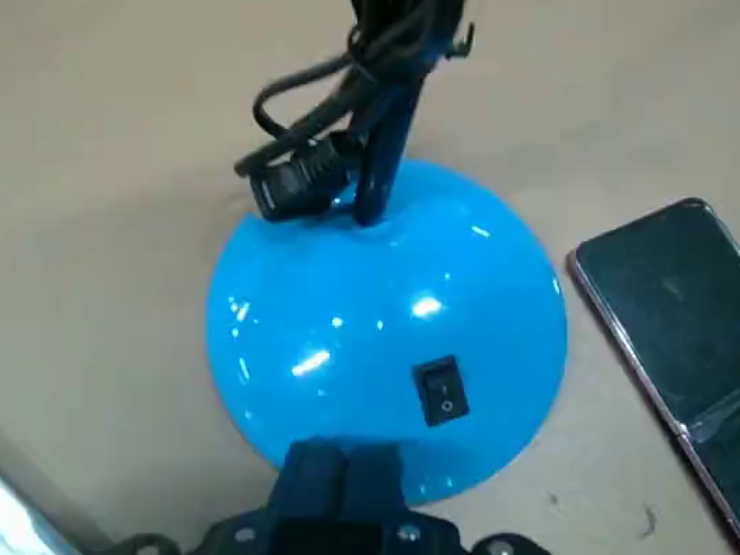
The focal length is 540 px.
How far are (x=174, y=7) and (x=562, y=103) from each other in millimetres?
193

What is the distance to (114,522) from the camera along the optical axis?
181 mm

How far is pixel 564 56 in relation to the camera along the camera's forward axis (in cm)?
27.7

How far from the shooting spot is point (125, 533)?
0.18 meters

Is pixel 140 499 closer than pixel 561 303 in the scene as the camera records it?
Yes

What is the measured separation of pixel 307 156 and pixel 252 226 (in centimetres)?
6.1

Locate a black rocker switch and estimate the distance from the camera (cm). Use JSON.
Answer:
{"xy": [442, 387], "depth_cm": 17.3}

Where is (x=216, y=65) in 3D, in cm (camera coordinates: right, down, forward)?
(-7.1, -9.8, 25.6)

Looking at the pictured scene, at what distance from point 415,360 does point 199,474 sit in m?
0.09

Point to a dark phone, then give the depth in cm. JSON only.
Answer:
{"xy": [711, 339], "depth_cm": 21.7}

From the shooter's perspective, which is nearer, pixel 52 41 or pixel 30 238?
pixel 30 238

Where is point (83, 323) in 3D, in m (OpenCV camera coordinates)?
(-0.109, 0.017, 0.206)

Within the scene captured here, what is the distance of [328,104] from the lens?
0.15 m

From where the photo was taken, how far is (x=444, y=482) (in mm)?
187

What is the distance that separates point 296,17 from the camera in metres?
0.27

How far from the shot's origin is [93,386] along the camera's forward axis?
7.76 inches

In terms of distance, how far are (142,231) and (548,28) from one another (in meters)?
0.22

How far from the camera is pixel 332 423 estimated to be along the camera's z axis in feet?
0.63

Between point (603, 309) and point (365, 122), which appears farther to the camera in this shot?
point (603, 309)
